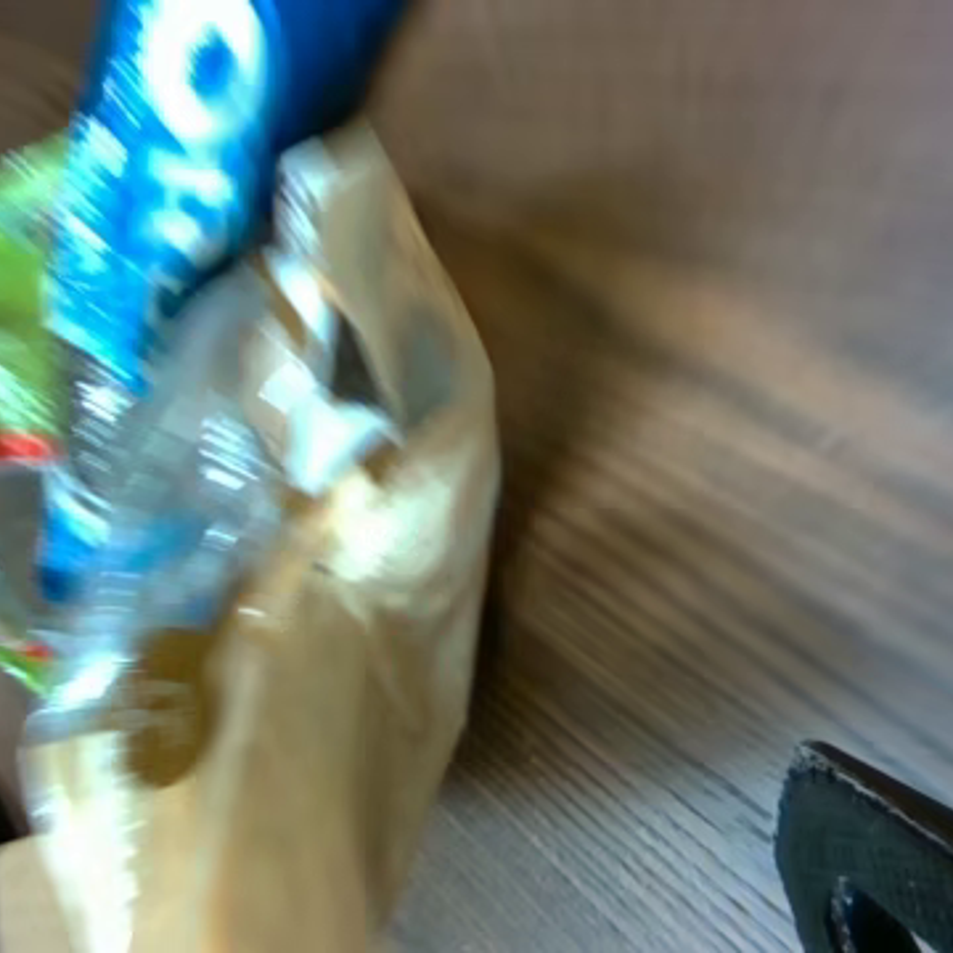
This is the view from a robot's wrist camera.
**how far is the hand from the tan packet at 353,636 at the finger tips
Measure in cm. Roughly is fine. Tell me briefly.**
About 6 cm straight-line.

